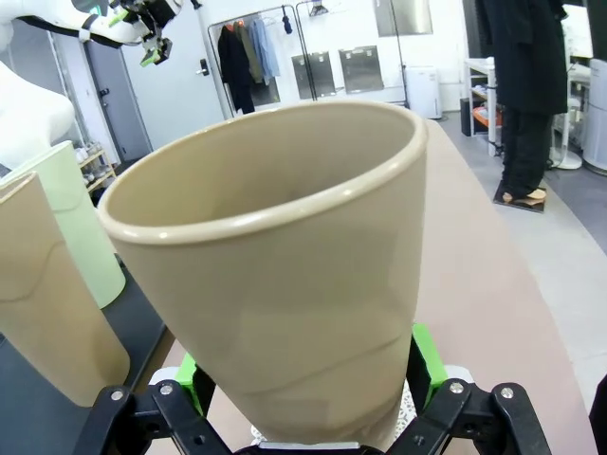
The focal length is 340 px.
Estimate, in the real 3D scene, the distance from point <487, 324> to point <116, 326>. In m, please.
Roughly 0.302 metres in a straight line.
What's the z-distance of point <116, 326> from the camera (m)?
0.272 metres from the camera.
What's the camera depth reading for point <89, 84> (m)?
I'd estimate 3.777 metres.
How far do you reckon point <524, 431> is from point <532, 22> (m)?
Close to 1.804 metres.
